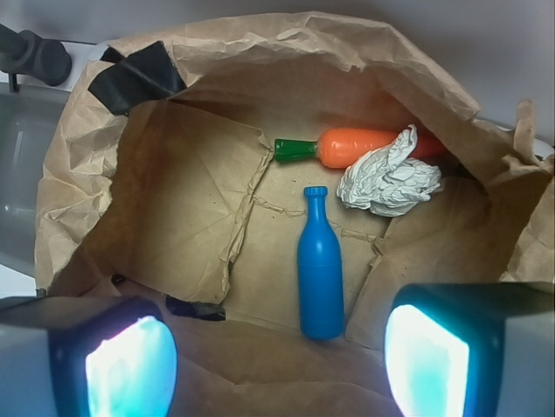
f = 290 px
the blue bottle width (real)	0.031 meters.
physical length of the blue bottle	0.110 meters.
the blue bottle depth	0.206 meters.
